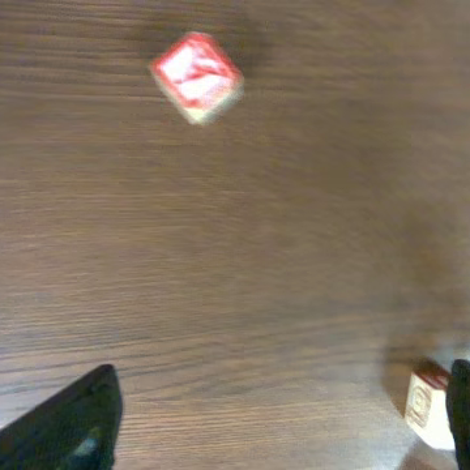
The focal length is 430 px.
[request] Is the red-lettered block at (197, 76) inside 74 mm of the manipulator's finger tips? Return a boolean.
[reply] False
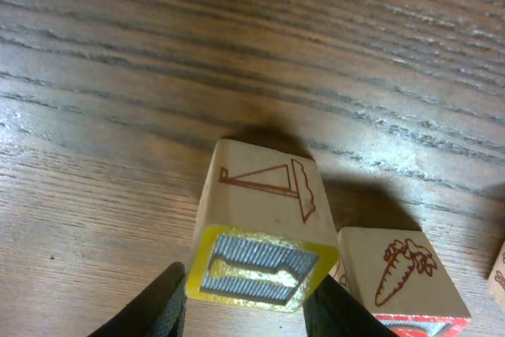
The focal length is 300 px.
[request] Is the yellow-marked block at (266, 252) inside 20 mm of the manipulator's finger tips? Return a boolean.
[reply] False
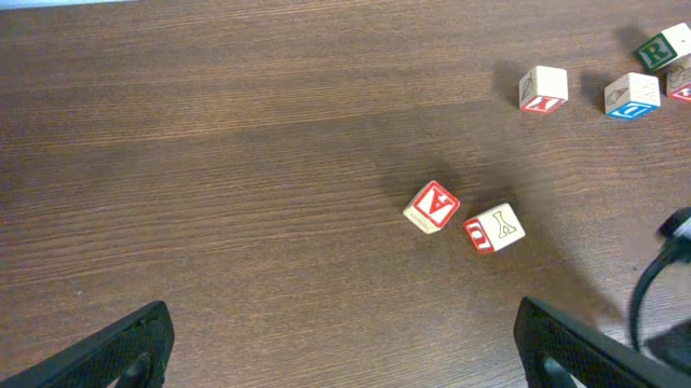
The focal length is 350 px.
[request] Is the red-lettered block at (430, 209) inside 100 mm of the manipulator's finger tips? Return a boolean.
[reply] False
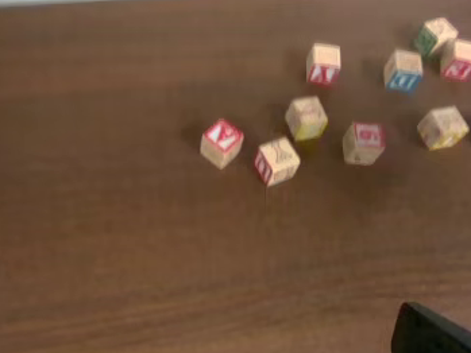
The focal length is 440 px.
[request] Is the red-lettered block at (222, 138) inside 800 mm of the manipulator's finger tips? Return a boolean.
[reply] True
